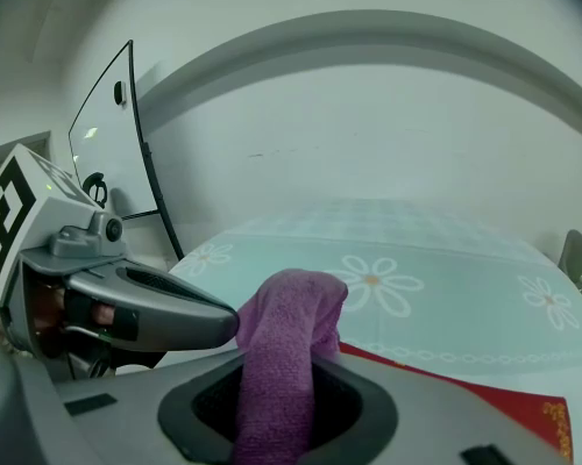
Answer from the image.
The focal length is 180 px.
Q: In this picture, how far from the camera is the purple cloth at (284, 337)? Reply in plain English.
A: It's about 70 mm away.
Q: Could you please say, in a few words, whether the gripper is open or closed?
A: Closed on an item.
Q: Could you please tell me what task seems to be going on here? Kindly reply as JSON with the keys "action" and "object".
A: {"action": "holding or moving", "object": "purple cloth"}
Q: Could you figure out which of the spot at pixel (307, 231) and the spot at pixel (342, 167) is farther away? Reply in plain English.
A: the spot at pixel (342, 167)
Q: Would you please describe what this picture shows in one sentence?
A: A grey gripper holds a purple cloth near a table with a pale green flower-patterned covering and a flat red item on it, with a white wall and a whiteboard behind.
